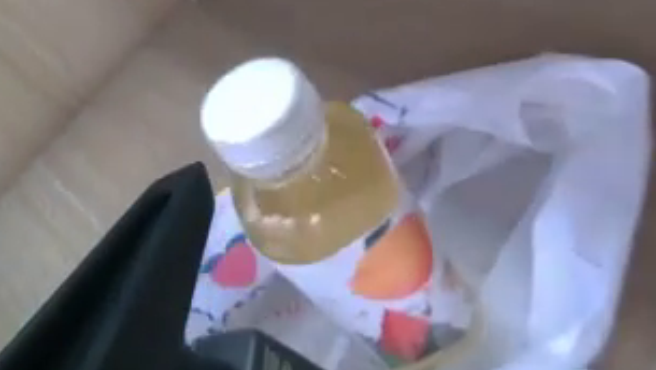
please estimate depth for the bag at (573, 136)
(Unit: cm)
33.8 centimetres
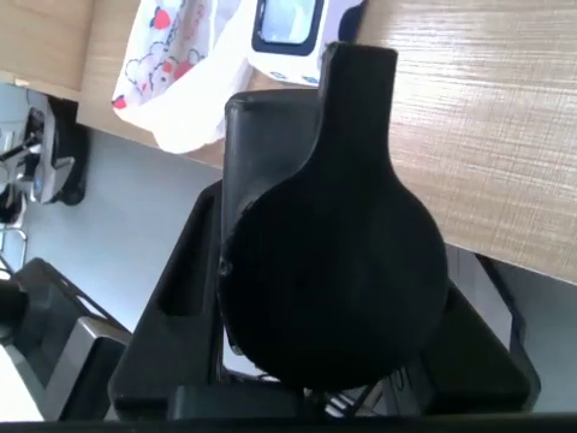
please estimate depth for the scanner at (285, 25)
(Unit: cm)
38.8 centimetres
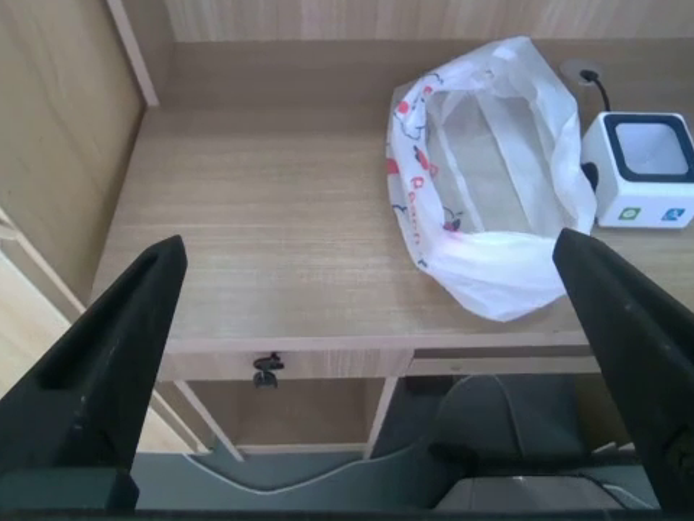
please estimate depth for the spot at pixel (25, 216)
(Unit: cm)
39.9 centimetres
